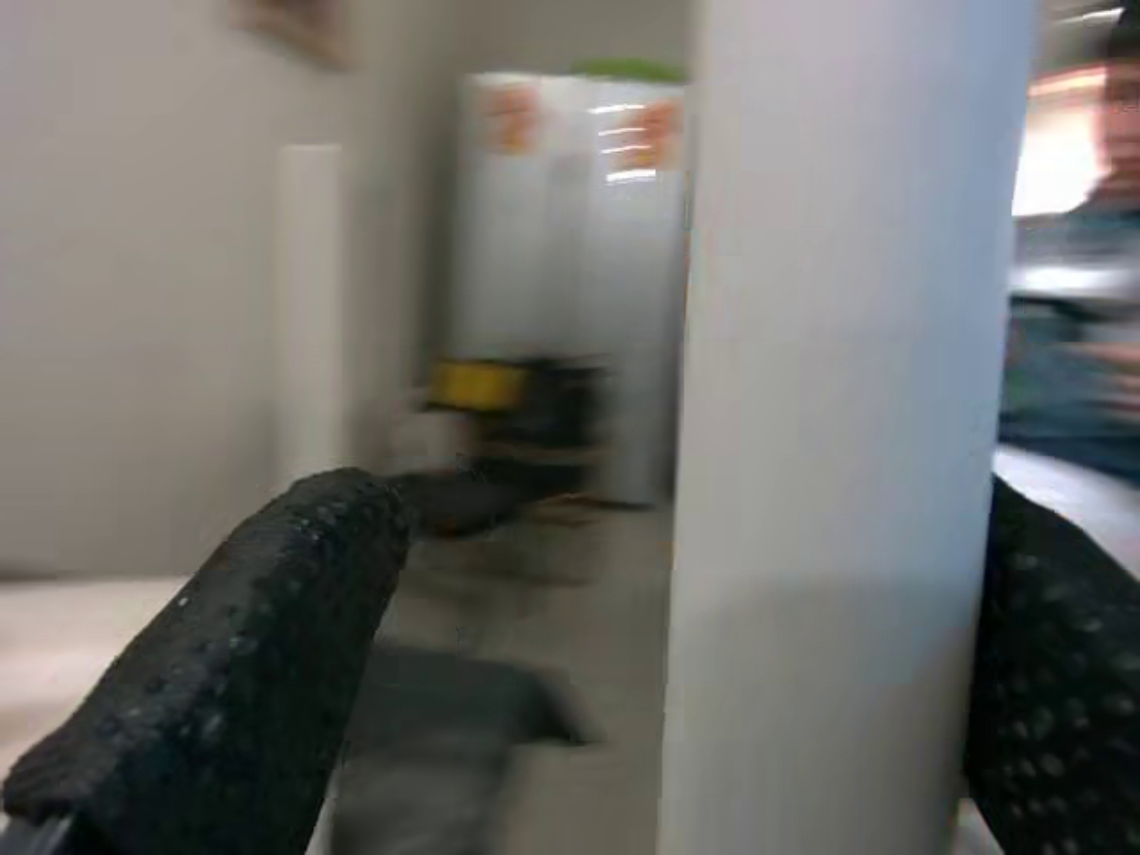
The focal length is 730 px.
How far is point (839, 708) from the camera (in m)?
0.069
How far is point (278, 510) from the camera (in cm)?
7.7
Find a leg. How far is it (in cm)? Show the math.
Location: (838, 430)
Edges: (681, 419), (994, 434)
Size in pixels = √((994 - 681)² + (434 - 419)²) = 313 px
True size ≈ 3.0 cm
Depth = focal length × true size / size in pixels = 730 × 3.0 / 313 = 7.0 cm
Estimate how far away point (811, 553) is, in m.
0.068
